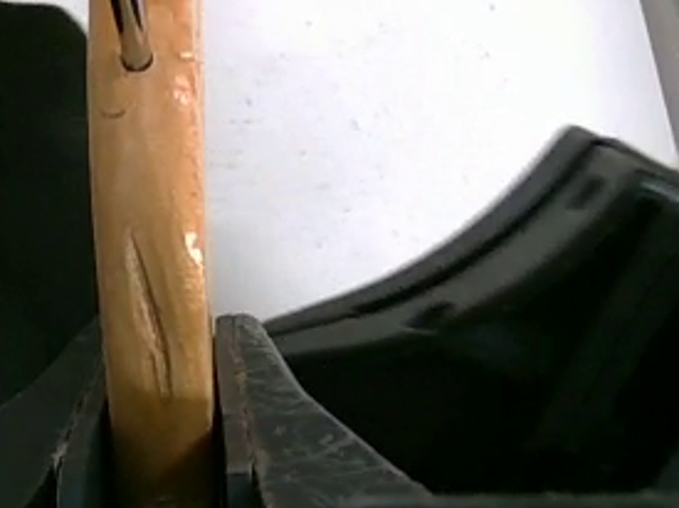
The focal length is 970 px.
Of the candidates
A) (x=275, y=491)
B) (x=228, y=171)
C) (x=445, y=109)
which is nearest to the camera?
(x=275, y=491)

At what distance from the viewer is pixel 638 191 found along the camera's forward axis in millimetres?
158

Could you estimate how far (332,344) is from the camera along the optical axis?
0.178 m

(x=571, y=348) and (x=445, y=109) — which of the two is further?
(x=445, y=109)

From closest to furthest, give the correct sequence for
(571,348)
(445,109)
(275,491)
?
(275,491) < (571,348) < (445,109)

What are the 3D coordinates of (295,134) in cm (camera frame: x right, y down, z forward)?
(-1.4, -3.7, 29.8)

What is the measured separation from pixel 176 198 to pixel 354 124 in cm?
23.0

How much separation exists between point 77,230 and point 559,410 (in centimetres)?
11.4

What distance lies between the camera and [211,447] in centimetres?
10.2

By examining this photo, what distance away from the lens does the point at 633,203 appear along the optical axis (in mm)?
159

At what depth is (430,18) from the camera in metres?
0.378

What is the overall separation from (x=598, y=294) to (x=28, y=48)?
140 millimetres

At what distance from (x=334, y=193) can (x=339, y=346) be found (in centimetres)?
13.7

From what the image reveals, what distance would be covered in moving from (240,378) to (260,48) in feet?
0.654

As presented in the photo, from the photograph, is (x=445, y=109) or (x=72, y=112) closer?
(x=72, y=112)

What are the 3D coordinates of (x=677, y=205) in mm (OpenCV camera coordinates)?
(52, -8, 158)

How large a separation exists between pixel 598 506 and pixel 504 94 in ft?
1.281

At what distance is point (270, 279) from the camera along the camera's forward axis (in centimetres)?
27.8

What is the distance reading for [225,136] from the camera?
274mm

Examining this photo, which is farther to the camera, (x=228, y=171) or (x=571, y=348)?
(x=228, y=171)

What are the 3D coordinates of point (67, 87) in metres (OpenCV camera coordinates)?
(-0.066, -0.040, 0.227)

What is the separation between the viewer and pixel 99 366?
0.367ft

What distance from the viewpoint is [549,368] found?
0.547ft
